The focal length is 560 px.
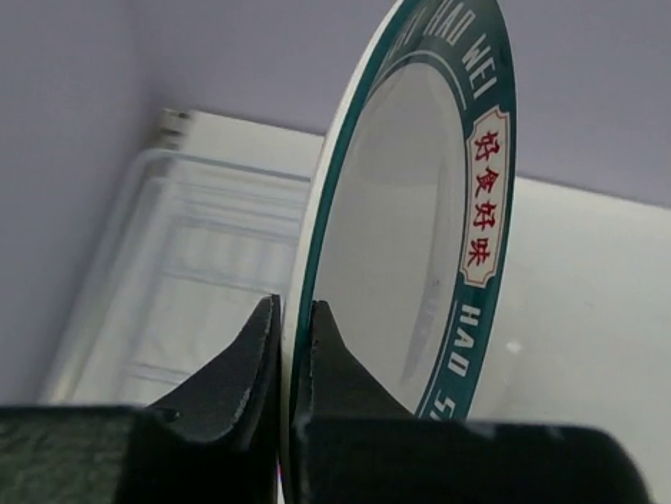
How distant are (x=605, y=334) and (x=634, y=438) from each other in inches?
4.14

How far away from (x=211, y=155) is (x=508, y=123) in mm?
482

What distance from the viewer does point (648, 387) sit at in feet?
1.87

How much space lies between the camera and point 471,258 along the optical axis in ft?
0.86

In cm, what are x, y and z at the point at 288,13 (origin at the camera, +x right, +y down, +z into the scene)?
(-4.7, -23.5, 54.6)

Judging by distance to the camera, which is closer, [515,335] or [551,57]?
[551,57]

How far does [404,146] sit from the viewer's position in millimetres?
202

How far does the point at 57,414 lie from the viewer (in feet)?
0.11

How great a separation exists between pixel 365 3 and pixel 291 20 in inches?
3.14

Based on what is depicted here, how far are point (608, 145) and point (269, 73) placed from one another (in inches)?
14.97

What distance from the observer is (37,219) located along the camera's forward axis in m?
0.49

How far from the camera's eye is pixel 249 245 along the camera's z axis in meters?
0.62

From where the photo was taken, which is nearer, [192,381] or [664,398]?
[192,381]

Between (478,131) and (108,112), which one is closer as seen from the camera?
(478,131)

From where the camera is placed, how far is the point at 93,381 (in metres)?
0.54

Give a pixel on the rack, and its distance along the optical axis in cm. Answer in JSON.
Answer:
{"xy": [193, 268], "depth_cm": 59.9}

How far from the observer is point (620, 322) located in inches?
23.66

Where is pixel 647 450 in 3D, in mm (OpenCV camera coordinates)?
(298, 190, 543)
